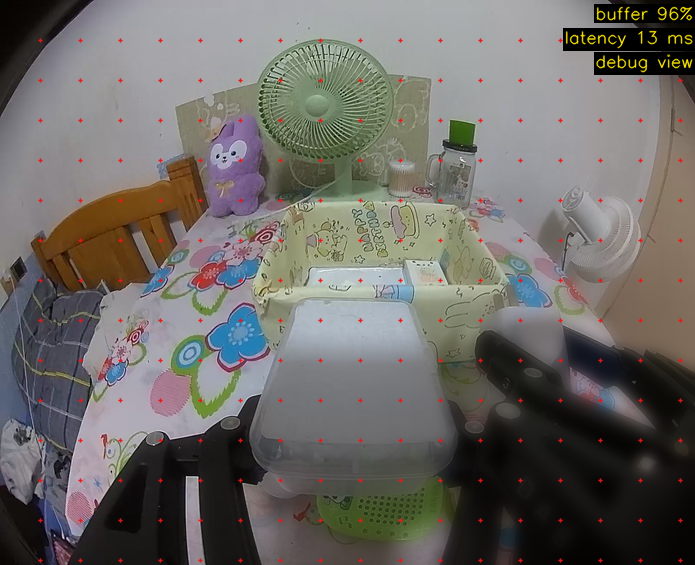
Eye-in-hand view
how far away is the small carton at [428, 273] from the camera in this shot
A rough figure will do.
Roughly 30 centimetres from the viewpoint.
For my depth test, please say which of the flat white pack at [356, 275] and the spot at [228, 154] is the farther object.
The spot at [228, 154] is deeper.
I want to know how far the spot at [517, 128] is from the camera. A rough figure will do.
48 centimetres from the camera.
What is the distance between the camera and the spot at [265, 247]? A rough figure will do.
The depth is 42 centimetres.
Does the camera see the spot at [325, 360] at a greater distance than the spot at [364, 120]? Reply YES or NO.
NO
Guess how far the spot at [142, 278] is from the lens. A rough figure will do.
69 centimetres.
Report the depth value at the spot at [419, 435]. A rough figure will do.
I'd say 6 centimetres.
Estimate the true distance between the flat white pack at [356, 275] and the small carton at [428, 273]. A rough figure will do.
My estimate is 9 centimetres.
